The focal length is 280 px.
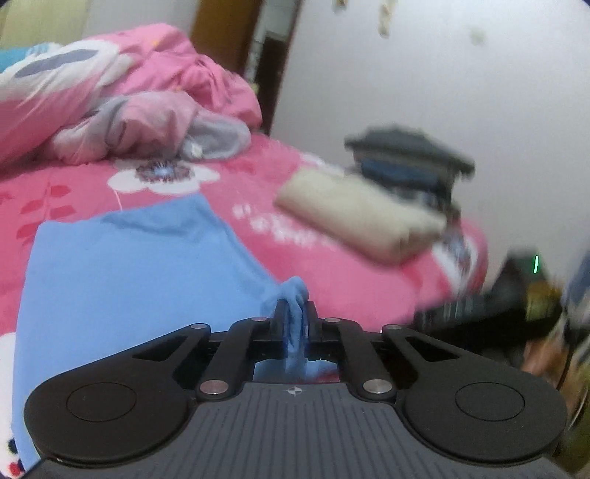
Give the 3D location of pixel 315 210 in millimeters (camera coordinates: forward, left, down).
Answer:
(399, -27, -47)

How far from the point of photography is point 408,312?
25.9 centimetres

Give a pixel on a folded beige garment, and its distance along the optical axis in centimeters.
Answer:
[354,217], 36.0 centimeters

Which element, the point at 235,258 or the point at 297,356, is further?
the point at 235,258

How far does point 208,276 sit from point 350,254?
0.191m

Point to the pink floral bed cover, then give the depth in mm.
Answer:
(332,258), 330 mm

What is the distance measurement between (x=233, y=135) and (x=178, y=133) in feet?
0.628

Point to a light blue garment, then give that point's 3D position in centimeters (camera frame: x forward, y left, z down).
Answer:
(121, 280), at (19.4, 14.4, 3.1)

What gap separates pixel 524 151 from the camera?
3.058 ft

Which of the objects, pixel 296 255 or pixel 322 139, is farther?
pixel 322 139

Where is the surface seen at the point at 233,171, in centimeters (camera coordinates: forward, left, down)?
(59.6, 14.2, -16.0)

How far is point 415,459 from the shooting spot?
0.120 ft

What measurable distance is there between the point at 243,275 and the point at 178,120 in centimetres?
45.3

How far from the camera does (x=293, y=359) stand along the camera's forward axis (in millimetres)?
132

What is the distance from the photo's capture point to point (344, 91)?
5.179 feet

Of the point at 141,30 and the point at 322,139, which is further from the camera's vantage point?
the point at 322,139

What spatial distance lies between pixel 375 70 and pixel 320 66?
46.2 centimetres

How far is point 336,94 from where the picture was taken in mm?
1632

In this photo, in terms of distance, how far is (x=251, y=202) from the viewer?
0.445 m

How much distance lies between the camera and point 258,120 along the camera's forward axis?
1061mm
